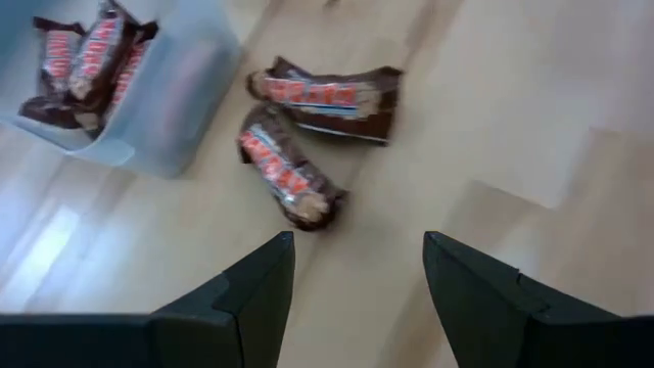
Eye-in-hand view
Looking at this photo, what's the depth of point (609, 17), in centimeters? 17.9 centimeters.
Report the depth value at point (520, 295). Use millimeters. 64 millimeters.
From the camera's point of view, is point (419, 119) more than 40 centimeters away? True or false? False.
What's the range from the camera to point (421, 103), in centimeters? 19.3 centimeters.
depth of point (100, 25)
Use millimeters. 222 millimeters.
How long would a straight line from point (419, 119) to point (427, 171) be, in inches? 1.3 inches.
